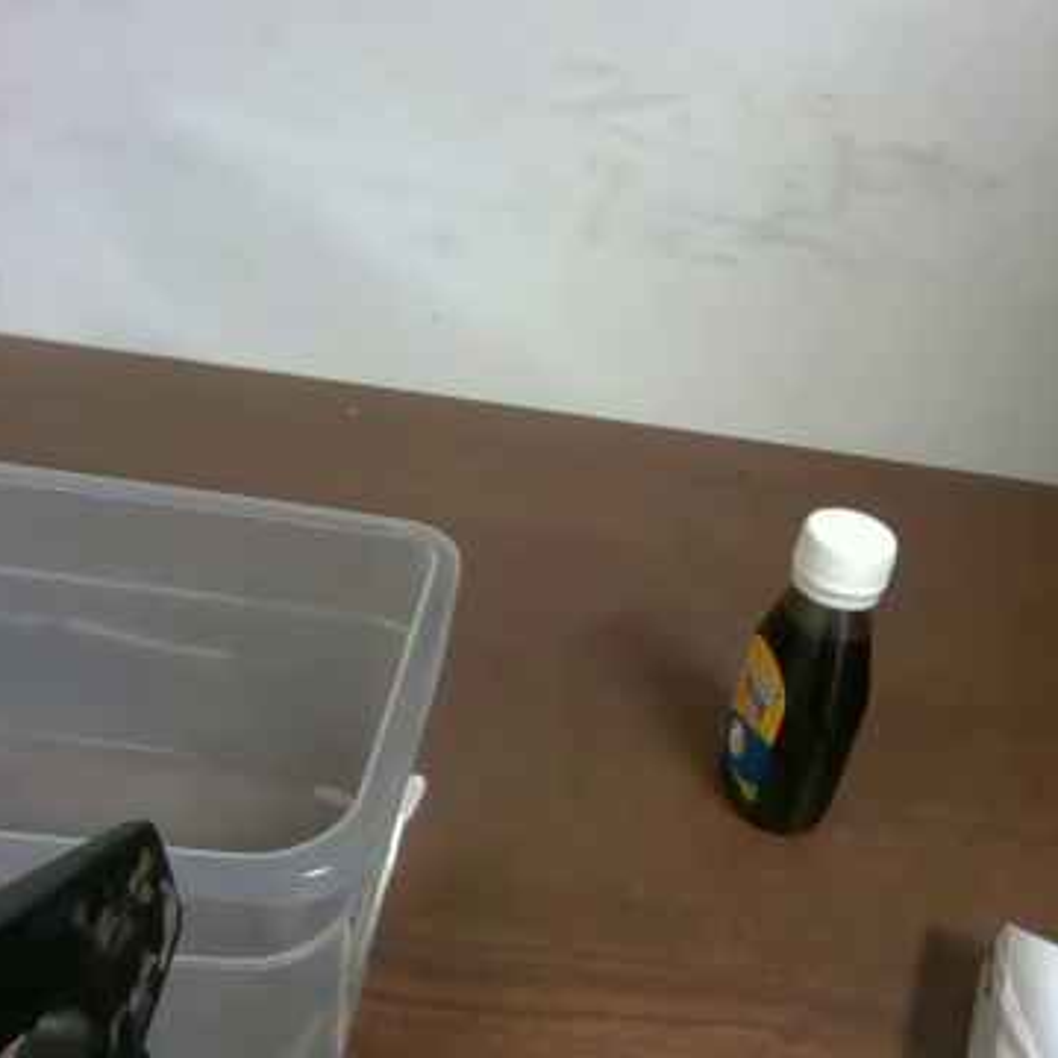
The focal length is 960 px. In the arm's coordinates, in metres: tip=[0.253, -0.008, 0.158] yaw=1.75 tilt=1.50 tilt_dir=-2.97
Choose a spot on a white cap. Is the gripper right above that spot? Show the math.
White cap: at (844, 559)
Where the gripper would land: below the picture
Offset right in the picture ≈ 0.073 m
Offset up in the picture ≈ 0.185 m
Picture right, in the arm's axes = (cos(yaw), sin(yaw)) = (cos(1.75), sin(1.75)) = (-0.178, 0.984)
Picture up, in the arm's axes = (-sin(yaw), cos(yaw)) = (-0.984, -0.178)
Move = offset right × picture right + offset up × picture up = 0.073 × (-0.178, 0.984) + 0.185 × (-0.984, -0.178) = (-0.195, 0.039) m
New position = tip + move = (0.253, -0.008) + (-0.195, 0.039) = (0.058, 0.031) m
Distance to move = √((-0.195)² + 0.039²) = 0.199 m
Lined up (within 0.02 m)? 0.199 ≥ 0.02, so no
